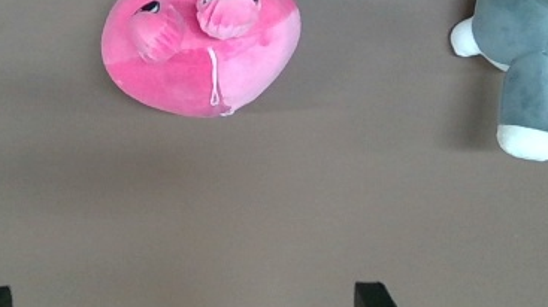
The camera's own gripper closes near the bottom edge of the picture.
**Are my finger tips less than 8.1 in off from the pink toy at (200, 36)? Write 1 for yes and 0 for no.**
0

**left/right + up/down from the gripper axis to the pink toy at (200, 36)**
left by 0.2 in, up by 2.5 in

